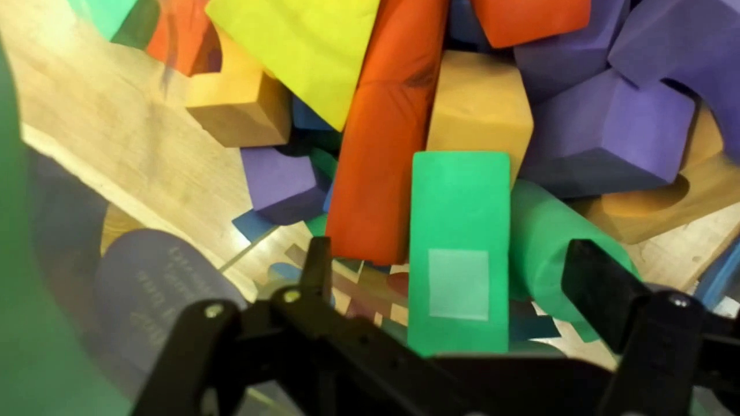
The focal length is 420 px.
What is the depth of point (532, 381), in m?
0.087
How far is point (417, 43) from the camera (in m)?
0.181
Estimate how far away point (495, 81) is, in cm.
18.4
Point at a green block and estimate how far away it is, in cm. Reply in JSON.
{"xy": [461, 205], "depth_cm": 16.0}
